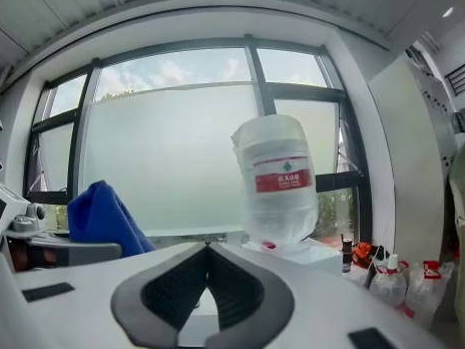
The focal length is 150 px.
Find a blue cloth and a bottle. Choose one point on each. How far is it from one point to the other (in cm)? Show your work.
Blue cloth: at (97, 216), depth ≈ 14.7 cm
Bottle: at (271, 146), depth ≈ 44.7 cm
Offset in the image plane ≈ 33.9 cm
Depth offset = 44.7 − 14.7 = 30.0 cm
Distance = √(offset in the image plane² + depth offset²) = √(33.9² + 30.0²) = 45.3 cm
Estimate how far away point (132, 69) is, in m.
1.30
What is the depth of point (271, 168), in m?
0.45
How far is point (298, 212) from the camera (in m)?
0.41
